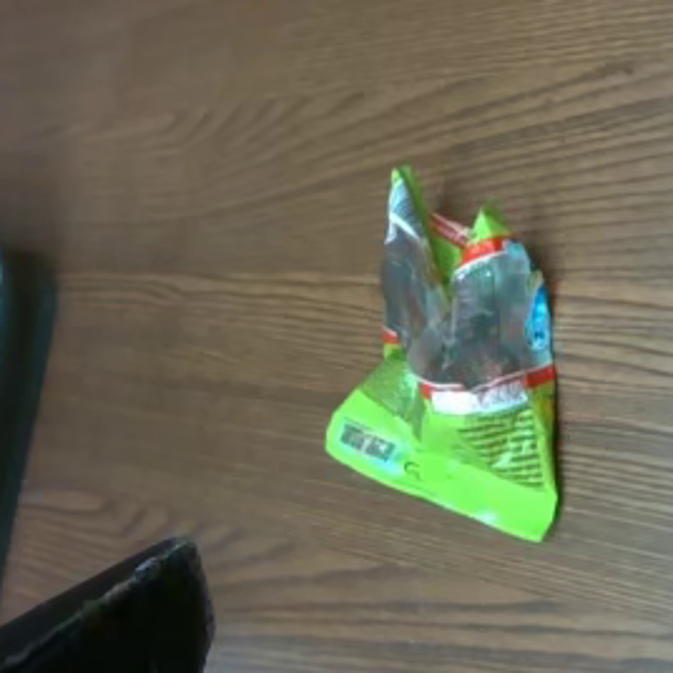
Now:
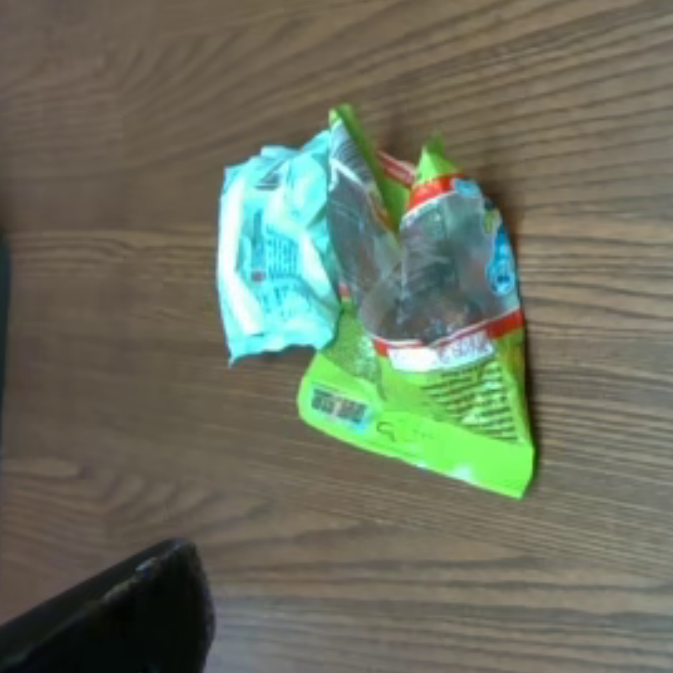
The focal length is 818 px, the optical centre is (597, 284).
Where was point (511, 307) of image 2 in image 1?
[544, 361]
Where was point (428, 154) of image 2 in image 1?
[484, 216]
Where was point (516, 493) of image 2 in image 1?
[536, 538]
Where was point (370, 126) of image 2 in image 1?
[425, 190]
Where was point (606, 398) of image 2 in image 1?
[630, 449]
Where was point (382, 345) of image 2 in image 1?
[427, 387]
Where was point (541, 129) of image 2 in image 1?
[582, 200]
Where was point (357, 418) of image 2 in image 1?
[385, 455]
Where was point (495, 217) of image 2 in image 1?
[538, 277]
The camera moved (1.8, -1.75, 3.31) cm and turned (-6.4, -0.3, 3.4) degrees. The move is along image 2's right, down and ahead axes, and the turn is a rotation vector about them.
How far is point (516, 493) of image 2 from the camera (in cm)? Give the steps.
In image 1: (536, 538)
Lens distortion: small
Without the rotation = (536, 538) rotated by (6.4, 0.3, -3.4) degrees = (554, 444)
Shift in y = 444 − 493 = -49 px
Pixels from centre = 444 − 284 = 160 px
Depth = (focal length × move down − pixels from centre × move ahead) / shift = (818 × (-1.75) − 160 × 3.31) / (-49) = (-1431.5 − 529.6) / (-49) = -1961.1 / (-49) = 40.0 cm
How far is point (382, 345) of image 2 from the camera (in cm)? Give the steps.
In image 1: (427, 387)
Lens distortion: small
Without the rotation = (427, 387) rotated by (6.4, 0.3, -3.4) degrees = (437, 305)
Shift in x = 437 − 382 = 55 px
Pixels from centre = 437 − 597 = -160 px
Depth = (focal length × move right − pixels from centre × move ahead) / shift = (818 × 1.8 − (-160) × 3.31) / 55 = (1472.4 − (-529.6)) / 55 = 2002 / 55 = 36.4 cm
